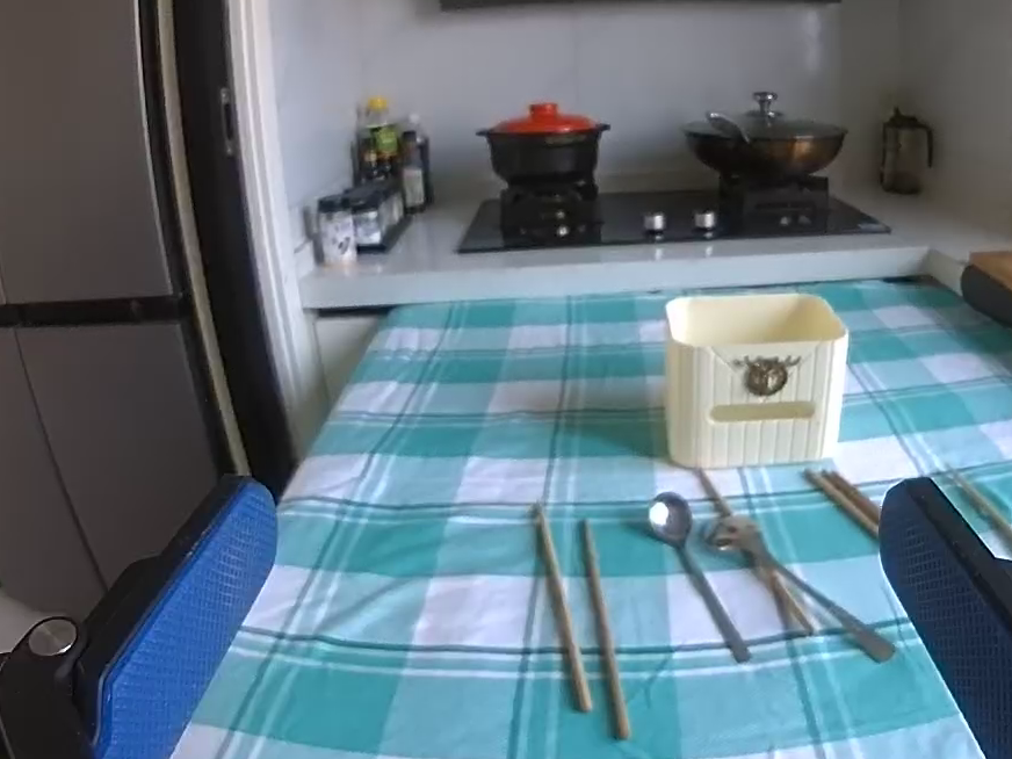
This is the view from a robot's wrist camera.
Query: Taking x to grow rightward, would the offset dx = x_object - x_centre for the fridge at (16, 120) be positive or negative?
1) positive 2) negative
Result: 2) negative
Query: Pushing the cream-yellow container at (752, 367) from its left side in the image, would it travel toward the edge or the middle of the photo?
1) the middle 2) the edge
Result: 2) the edge
